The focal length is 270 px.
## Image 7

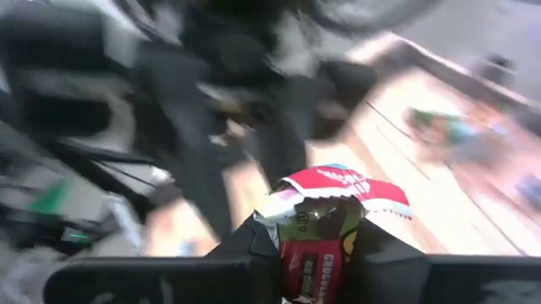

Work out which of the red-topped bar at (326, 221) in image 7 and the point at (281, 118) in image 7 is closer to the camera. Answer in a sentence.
Between the red-topped bar at (326, 221) in image 7 and the point at (281, 118) in image 7, the one closer to the camera is the red-topped bar at (326, 221) in image 7.

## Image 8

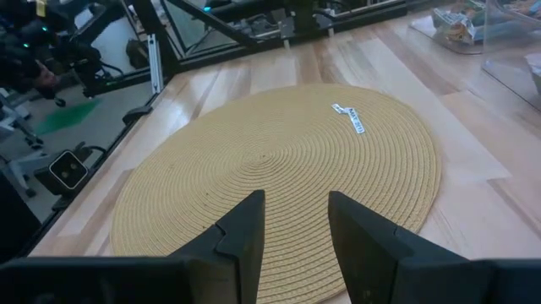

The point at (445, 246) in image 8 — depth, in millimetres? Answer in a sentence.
The z-distance from the camera to the point at (445, 246) in image 8 is 198 mm.

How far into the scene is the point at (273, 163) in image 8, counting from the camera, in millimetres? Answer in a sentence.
Along the camera's viewing axis, the point at (273, 163) in image 8 is 322 mm out.

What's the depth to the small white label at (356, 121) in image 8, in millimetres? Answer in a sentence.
The range from the camera to the small white label at (356, 121) in image 8 is 346 mm.

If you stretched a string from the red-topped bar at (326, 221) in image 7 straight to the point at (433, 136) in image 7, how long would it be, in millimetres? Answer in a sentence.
The point at (433, 136) in image 7 lies at a distance from the red-topped bar at (326, 221) in image 7 of about 456 mm.

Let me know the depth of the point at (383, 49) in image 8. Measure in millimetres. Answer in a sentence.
The z-distance from the camera to the point at (383, 49) in image 8 is 507 mm.

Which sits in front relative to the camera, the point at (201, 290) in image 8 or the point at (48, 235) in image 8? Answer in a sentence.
Weighing the point at (201, 290) in image 8 against the point at (48, 235) in image 8 for camera distance, the nearer is the point at (201, 290) in image 8.

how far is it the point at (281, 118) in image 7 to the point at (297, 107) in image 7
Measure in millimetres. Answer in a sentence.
The distance from the point at (281, 118) in image 7 to the point at (297, 107) in image 7 is 11 mm.

